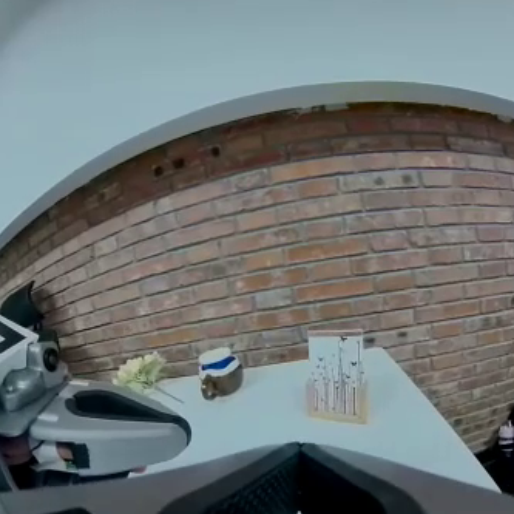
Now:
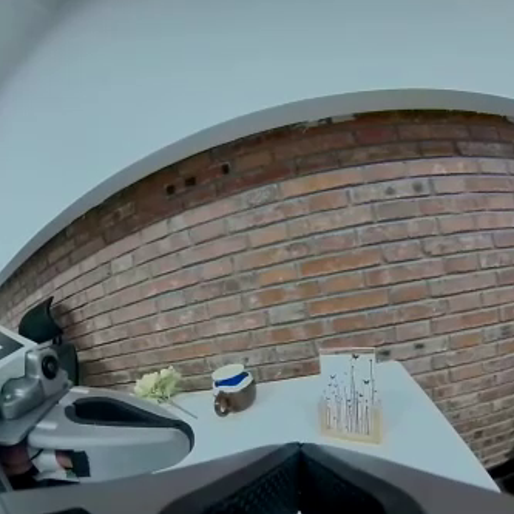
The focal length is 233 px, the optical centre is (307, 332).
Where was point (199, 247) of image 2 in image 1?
[186, 230]
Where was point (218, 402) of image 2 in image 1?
[205, 385]
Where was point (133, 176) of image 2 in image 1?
[120, 157]
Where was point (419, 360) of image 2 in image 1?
[401, 348]
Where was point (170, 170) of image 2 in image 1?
[158, 151]
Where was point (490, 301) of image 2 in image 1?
[472, 293]
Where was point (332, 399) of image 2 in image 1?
[320, 380]
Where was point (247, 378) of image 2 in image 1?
[234, 362]
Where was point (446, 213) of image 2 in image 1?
[433, 206]
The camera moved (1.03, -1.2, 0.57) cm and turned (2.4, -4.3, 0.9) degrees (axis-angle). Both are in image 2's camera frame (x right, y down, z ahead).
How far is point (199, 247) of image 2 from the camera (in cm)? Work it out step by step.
Same point in image 1: (186, 230)
Lens distortion: too large to triangulate
Estimated depth ≈ 65.4 cm
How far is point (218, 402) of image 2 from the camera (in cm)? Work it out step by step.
Same point in image 1: (205, 385)
Lens distortion: too large to triangulate
Estimated depth ≈ 47.7 cm
